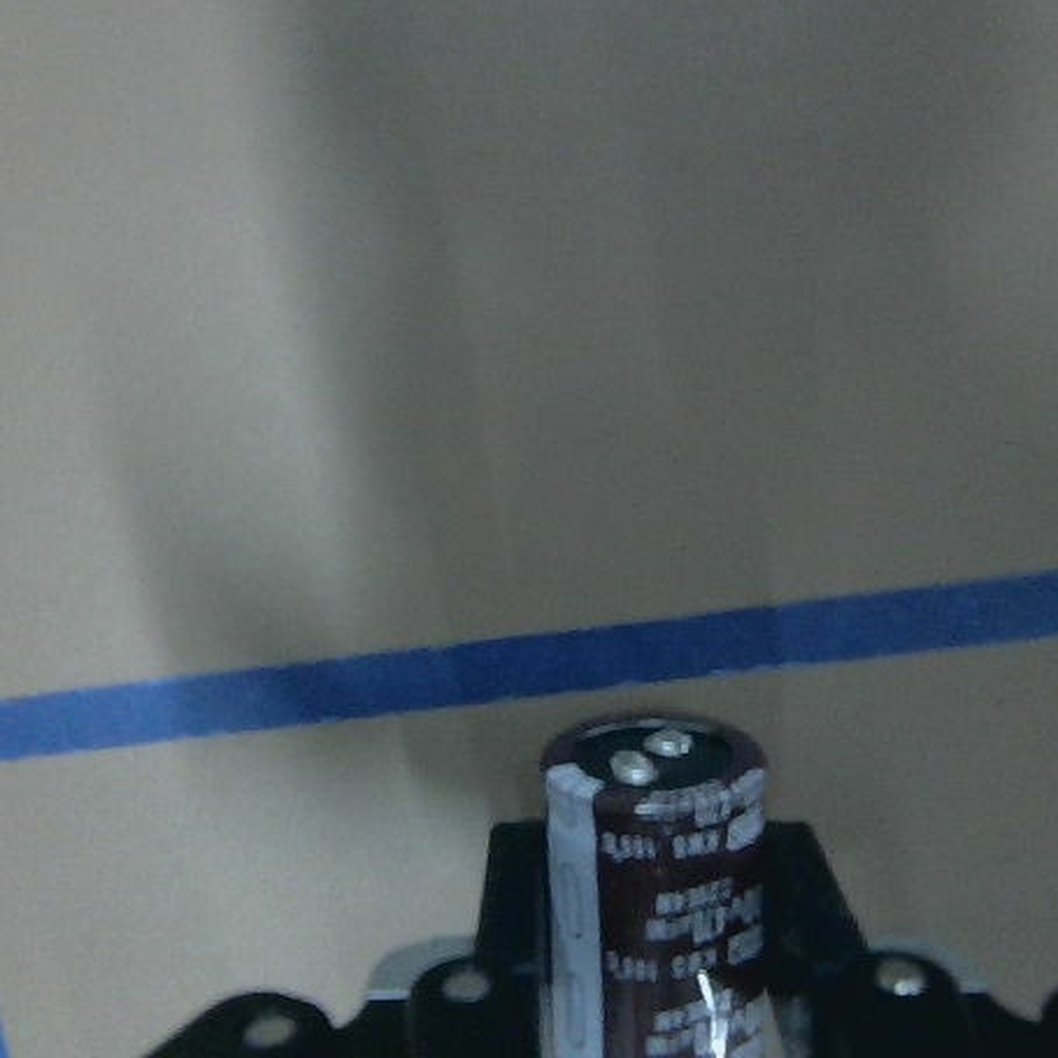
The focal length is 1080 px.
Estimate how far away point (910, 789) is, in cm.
16.6
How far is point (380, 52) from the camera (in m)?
0.149
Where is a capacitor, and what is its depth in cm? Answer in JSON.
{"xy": [654, 796], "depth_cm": 13.8}
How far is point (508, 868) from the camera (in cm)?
14.3
